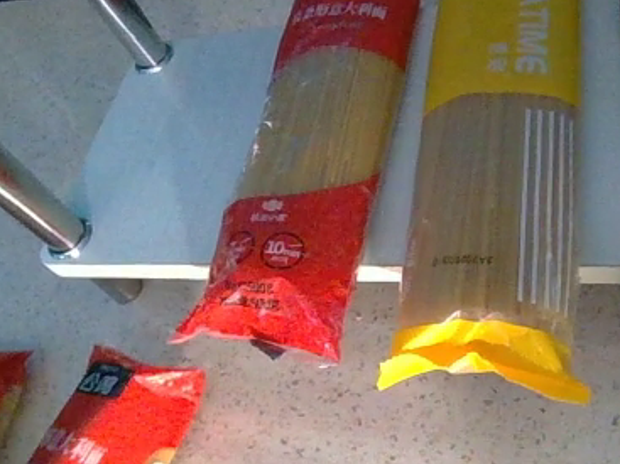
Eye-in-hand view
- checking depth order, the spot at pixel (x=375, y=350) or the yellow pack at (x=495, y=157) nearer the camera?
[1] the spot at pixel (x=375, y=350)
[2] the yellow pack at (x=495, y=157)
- 2
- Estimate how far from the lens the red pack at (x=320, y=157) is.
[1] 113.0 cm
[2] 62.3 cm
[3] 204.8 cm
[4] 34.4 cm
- 4
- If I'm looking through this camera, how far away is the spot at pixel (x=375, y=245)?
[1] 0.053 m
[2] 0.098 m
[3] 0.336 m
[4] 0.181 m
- 3
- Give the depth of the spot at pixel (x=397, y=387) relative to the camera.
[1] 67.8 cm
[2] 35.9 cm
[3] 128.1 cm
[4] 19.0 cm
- 2
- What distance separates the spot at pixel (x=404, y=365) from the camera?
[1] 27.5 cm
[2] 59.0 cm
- 1
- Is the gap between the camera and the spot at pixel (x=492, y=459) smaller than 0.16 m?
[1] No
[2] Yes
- 1
